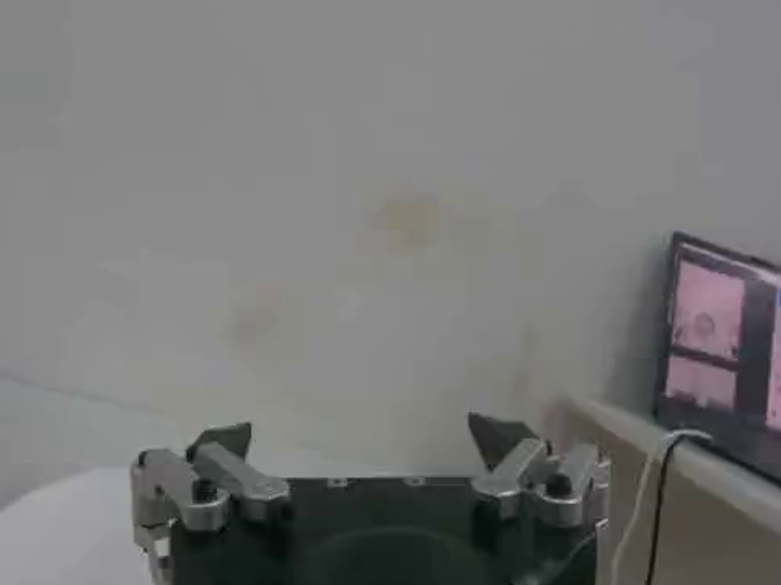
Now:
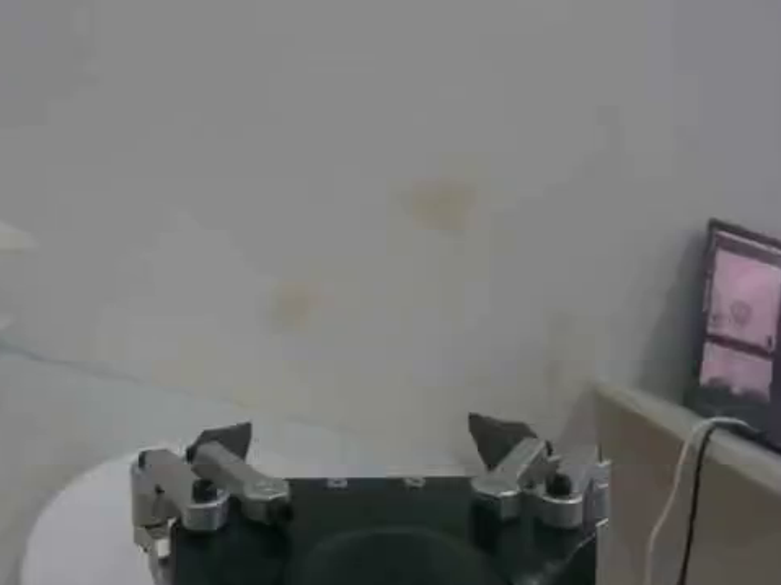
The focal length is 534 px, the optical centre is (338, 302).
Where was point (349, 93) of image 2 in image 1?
[313, 104]
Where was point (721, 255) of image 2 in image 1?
[685, 267]
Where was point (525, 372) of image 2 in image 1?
[493, 385]
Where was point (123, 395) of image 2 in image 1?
[77, 412]
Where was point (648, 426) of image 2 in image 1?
[613, 439]
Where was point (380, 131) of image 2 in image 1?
[344, 142]
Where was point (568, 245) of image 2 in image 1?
[534, 257]
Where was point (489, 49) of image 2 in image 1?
[454, 62]
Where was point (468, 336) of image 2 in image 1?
[435, 349]
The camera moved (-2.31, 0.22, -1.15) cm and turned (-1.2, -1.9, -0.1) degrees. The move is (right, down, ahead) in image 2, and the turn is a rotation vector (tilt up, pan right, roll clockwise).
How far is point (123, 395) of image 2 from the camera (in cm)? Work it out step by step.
Same point in image 1: (77, 412)
Lens distortion: small
Without the rotation = (77, 412) rotated by (1.2, 1.9, 0.1) degrees = (99, 398)
Parallax in x = 99 - 123 = -24 px
Pixels from centre = 99 - 338 = -239 px
Depth = (focal length * move right - pixels from centre * move ahead) / parallax = (534 * (-2.31) - (-239) * (-1.15)) / (-24) = (-1233.54 - 274.85) / (-24) = -1508.39 / (-24) = 62.8 cm
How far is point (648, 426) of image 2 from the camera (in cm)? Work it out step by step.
Same point in image 1: (613, 439)
Lens distortion: small
Without the rotation = (613, 439) rotated by (1.2, 1.9, 0.1) degrees = (634, 430)
Parallax in x = 634 - 648 = -14 px
Pixels from centre = 634 - 338 = 296 px
Depth = (focal length * move right - pixels from centre * move ahead) / parallax = (534 * (-2.31) - 296 * (-1.15)) / (-14) = (-1233.54 - (-340.4)) / (-14) = -893.14 / (-14) = 63.8 cm
